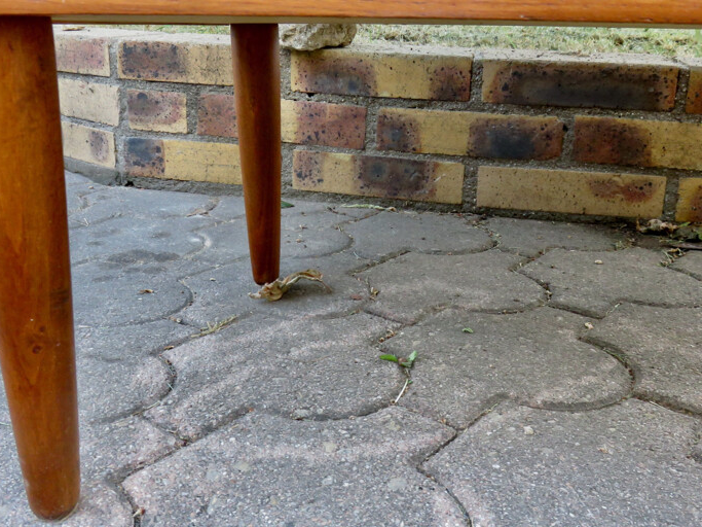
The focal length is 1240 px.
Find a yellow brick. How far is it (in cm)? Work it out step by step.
Pixel: (571, 192)
Edges: (479, 186), (664, 197)
Apparent size = √((664 - 479)² + (197 - 186)²) = 185 px
True size ≈ 20.8 cm
Depth = focal length × true size / apparent size = 1240 × 20.8 / 185 = 139.4 cm
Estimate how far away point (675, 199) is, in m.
1.35
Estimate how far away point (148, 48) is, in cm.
149.4
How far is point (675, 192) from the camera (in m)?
1.35
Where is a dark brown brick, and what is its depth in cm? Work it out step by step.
Pixel: (579, 84)
Edges: (482, 80), (675, 89)
Apparent size = √((675 - 482)² + (89 - 80)²) = 193 px
True size ≈ 21.0 cm
Depth = focal length × true size / apparent size = 1240 × 21.0 / 193 = 134.9 cm
